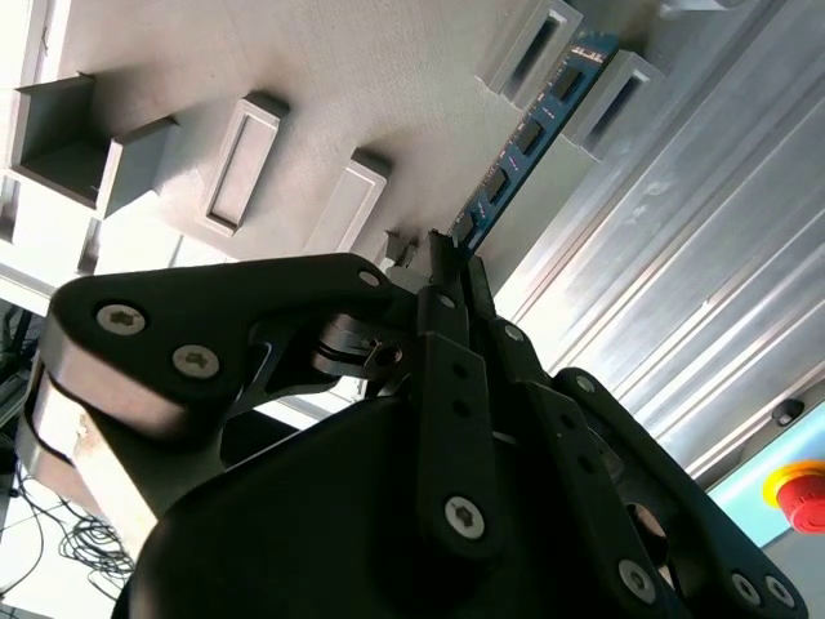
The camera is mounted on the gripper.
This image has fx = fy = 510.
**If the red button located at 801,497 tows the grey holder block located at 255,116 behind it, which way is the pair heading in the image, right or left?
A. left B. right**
B. right

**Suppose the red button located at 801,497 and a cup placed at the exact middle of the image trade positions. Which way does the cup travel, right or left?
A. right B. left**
A. right

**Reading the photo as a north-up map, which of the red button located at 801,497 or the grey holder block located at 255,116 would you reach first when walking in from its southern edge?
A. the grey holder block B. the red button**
B. the red button

